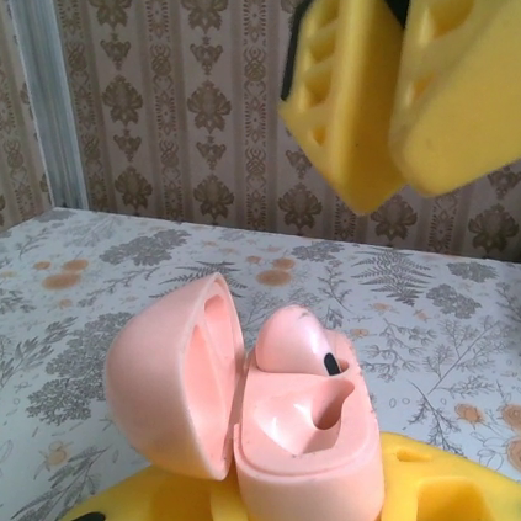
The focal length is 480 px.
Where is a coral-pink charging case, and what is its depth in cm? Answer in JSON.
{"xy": [195, 405], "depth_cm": 5.9}
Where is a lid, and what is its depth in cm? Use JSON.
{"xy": [173, 375], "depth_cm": 5.7}
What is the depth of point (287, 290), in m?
0.540
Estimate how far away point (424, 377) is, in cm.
41.0
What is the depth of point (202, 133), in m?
0.716
